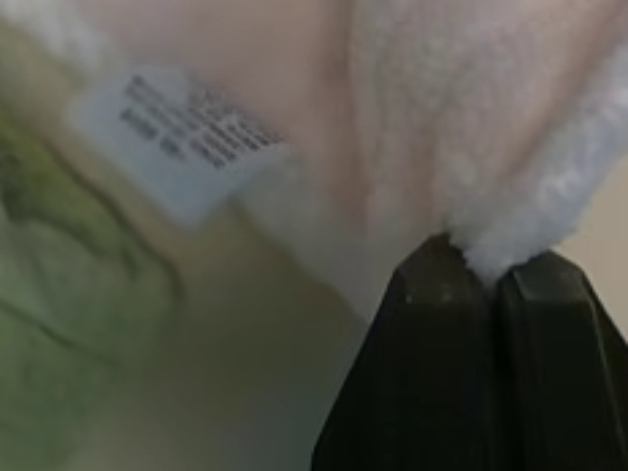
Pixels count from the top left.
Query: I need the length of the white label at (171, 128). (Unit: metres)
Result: 0.027
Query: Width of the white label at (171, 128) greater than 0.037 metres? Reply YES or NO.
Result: NO
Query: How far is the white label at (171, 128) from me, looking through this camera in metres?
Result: 0.168
